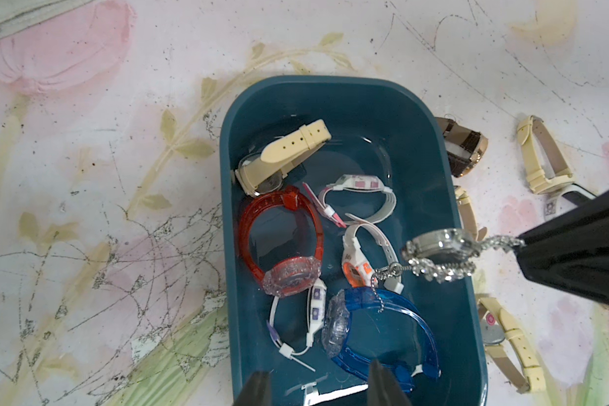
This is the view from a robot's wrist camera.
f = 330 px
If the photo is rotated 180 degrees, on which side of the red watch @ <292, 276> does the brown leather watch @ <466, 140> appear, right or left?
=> left
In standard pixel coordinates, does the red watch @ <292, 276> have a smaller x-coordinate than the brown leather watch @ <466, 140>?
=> yes
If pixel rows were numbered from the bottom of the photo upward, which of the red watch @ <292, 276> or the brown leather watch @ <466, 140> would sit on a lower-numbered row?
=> the red watch
